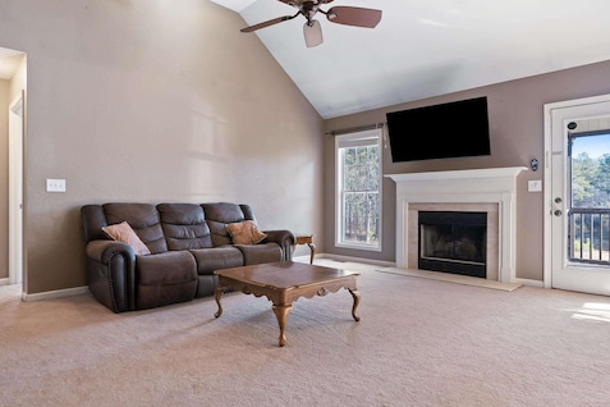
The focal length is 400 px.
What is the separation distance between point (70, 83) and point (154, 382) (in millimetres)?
3311

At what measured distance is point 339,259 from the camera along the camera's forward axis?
262 inches

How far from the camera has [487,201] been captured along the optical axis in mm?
5174

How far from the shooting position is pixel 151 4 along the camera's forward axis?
457 centimetres

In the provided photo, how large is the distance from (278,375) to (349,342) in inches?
28.5

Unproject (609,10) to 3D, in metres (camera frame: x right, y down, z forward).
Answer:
(2.82, -1.79, 4.01)

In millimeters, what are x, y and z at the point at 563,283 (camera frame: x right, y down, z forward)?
(2853, 895, 4678)

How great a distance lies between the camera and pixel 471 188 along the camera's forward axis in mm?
5313

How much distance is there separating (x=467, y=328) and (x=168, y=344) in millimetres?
2245

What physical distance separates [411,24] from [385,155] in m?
1.95

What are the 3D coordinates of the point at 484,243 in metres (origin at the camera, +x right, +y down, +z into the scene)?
(2.26, 0.52, 5.27)

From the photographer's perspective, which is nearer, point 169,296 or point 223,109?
point 169,296

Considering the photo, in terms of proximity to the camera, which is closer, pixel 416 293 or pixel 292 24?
pixel 416 293

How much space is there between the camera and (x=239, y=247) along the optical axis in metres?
4.30

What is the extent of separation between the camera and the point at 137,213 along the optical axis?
4189mm

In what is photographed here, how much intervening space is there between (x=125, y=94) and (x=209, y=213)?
1669 millimetres

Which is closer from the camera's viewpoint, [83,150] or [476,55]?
[83,150]

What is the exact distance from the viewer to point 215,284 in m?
3.92

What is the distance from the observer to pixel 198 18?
199 inches

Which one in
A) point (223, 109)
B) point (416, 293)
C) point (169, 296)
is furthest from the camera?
point (223, 109)

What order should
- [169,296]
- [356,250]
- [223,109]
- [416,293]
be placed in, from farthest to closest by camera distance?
[356,250]
[223,109]
[416,293]
[169,296]

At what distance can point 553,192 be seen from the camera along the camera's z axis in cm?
477

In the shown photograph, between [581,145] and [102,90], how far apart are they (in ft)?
17.2
